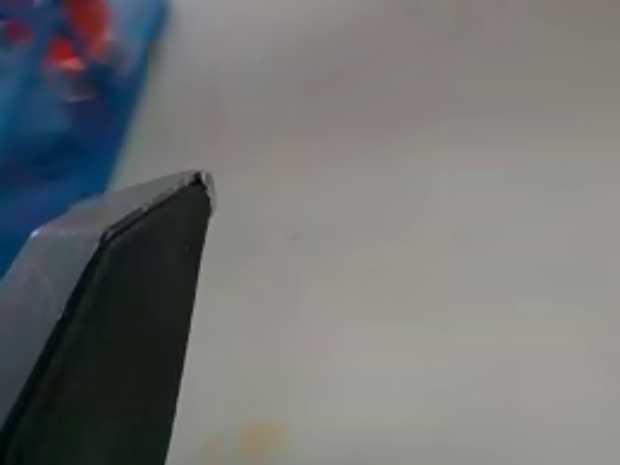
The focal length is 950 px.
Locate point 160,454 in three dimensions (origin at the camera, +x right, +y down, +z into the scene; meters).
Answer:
(-0.013, 0.020, 0.090)

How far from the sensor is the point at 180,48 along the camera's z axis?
0.963ft

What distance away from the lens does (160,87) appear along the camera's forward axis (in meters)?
0.287

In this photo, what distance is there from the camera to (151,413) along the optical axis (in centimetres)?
8.7

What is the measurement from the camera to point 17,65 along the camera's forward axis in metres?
0.242

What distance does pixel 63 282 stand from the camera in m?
0.075

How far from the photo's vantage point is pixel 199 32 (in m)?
0.296

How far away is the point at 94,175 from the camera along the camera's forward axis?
260mm

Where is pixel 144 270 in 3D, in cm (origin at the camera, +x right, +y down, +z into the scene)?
(-1.4, 0.3, 8.5)

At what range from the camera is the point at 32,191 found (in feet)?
0.797

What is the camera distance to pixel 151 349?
0.086m

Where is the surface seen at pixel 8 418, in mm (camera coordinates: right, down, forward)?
(-19, 12, 64)
